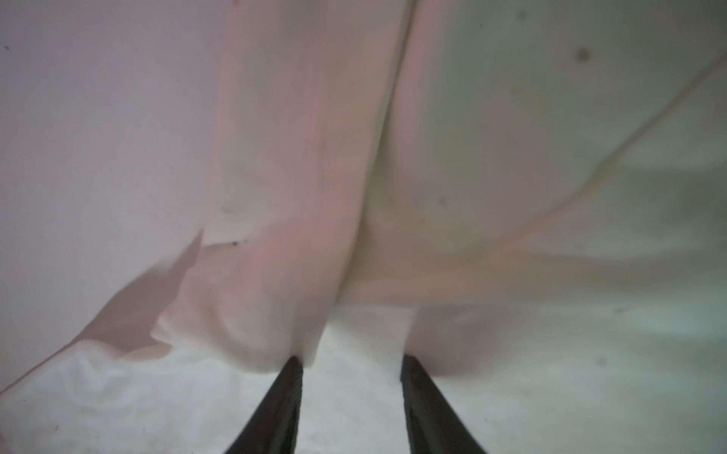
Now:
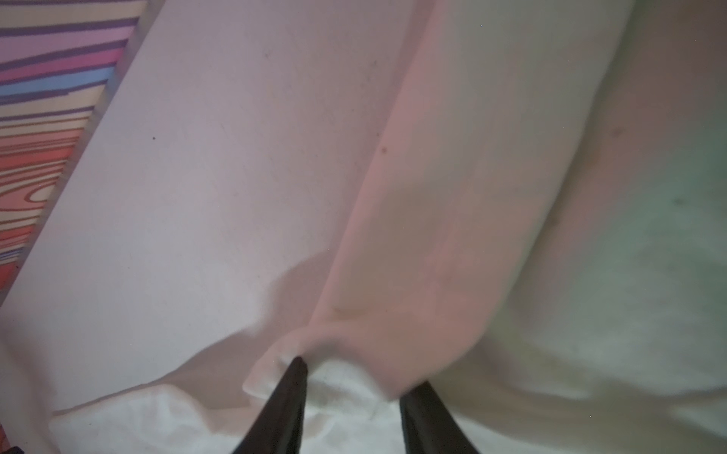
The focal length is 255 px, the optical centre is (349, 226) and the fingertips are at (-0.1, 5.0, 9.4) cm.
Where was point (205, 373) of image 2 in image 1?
[121, 317]
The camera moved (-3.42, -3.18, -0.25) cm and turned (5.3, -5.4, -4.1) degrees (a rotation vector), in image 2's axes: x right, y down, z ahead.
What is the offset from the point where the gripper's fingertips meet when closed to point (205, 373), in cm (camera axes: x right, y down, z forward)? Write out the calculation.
In image 1: (121, 317)
Lens distortion: small
Without the rotation = (121, 317) rotated by (-5.3, 5.4, 4.1) degrees = (148, 321)
Shift in x = 148 − 205 = -57 px
Pixels from centre = 148 − 349 = -201 px
Depth = (focal length × move right − pixels from centre × move ahead) ÷ shift = (255 × (-3.42) − (-201) × (-0.25)) ÷ (-57) = (-872.1 − 50.25) ÷ (-57) = -922.35 ÷ (-57) = 16.2 cm
Right of the camera ≈ -9.1 cm
Down from the camera ≈ 8.8 cm
From the fingertips = (right, down, depth) − fingertips = (-9.1, 8.8, 16.2) − (-0.1, 5.0, 9.4) = (-9.0, 3.8, 6.8) cm
Between the fingers? no
